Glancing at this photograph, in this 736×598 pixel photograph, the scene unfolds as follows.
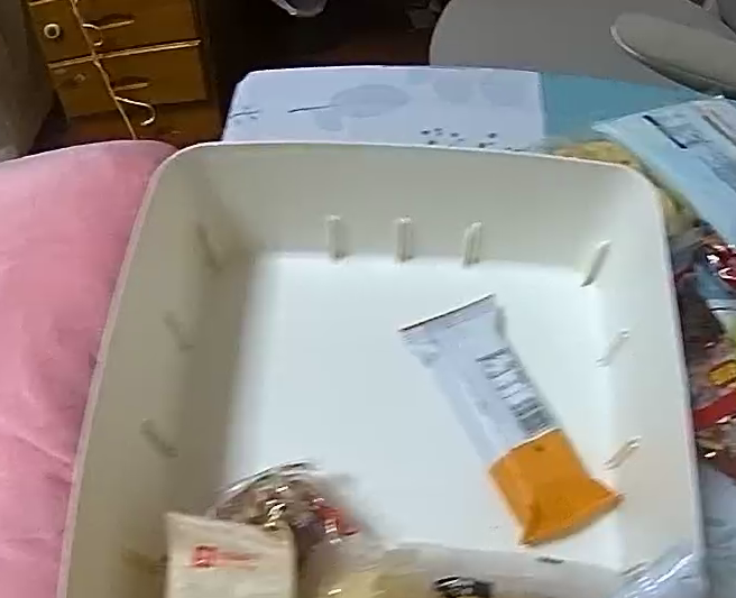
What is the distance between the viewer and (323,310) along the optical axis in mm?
387

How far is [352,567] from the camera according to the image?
0.874 ft

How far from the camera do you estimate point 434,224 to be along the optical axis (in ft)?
1.246

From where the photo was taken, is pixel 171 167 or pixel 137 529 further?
pixel 171 167

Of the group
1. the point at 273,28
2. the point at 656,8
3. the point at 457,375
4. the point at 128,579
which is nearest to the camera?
the point at 128,579

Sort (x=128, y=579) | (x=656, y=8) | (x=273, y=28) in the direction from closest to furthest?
(x=128, y=579) < (x=656, y=8) < (x=273, y=28)

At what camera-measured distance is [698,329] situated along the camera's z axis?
1.171ft

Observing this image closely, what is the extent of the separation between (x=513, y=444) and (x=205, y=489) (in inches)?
6.11

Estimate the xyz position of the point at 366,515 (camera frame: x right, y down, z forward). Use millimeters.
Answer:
(-2, 103, 323)

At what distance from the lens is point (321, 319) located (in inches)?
15.10

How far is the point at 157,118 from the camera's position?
139.2 centimetres

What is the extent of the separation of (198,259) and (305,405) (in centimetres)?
10.4

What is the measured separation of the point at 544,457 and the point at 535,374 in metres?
0.057

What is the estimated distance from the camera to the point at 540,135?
0.466m

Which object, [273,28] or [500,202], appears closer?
[500,202]

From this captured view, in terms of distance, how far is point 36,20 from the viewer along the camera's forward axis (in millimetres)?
1136

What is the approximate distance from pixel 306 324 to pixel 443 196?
10.0cm

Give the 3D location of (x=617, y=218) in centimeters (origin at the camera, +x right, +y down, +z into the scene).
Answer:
(12.7, -4.6, 34.7)

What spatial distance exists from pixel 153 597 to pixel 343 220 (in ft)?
0.711

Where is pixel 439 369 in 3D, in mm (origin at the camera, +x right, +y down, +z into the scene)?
(37, 37, 361)

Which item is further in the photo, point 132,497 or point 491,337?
point 491,337

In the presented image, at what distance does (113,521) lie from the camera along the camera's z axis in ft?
0.899

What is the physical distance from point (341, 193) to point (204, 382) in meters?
0.121
